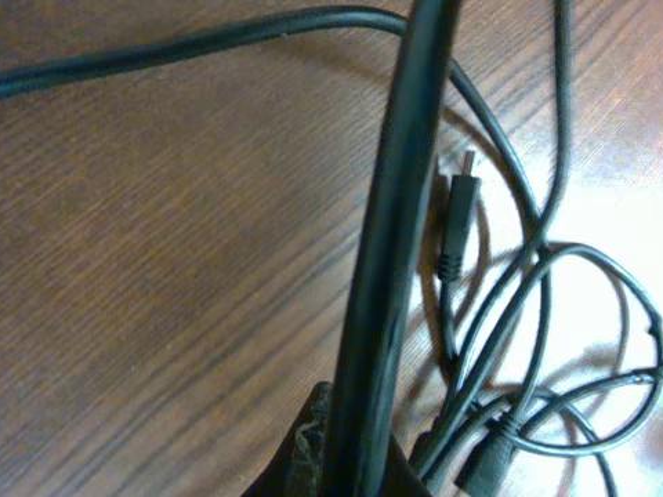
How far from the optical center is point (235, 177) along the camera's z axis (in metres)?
0.15

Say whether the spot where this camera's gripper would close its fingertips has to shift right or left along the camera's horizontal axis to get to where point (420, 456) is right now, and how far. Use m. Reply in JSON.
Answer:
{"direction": "right", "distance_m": 0.035}

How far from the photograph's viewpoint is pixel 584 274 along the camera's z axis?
0.750 ft

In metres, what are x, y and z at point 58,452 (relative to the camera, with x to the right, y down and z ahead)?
(-0.080, 0.060, 0.134)

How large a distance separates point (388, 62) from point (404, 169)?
0.13 metres

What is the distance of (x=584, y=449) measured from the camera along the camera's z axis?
22.9cm

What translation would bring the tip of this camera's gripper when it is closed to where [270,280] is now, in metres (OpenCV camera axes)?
(-0.024, -0.023, 0.062)

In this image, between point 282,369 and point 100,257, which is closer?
point 100,257

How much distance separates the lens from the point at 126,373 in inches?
5.54

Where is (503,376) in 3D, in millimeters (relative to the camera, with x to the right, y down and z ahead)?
(81, 60, 208)

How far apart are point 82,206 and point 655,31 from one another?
0.970ft

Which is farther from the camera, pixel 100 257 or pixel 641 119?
pixel 641 119

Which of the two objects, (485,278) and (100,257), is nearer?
(100,257)

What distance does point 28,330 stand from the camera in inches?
5.09

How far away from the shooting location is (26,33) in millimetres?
125

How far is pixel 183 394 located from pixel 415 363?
0.09 m

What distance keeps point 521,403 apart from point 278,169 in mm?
156

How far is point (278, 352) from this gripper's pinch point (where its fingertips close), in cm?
6.9

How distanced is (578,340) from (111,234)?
223 mm

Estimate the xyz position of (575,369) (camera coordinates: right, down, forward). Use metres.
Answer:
(0.129, 0.064, 0.231)

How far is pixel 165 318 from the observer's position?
144mm

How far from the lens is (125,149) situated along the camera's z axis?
0.14m

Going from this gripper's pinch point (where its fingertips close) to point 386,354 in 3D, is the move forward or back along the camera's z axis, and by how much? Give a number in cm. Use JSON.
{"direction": "back", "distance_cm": 3.4}

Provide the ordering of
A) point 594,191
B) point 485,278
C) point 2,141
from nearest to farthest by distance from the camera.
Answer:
point 2,141, point 485,278, point 594,191

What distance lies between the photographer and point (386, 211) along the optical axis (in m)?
0.06

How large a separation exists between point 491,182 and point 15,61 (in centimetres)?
17.3

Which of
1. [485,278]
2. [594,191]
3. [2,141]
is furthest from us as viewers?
[594,191]
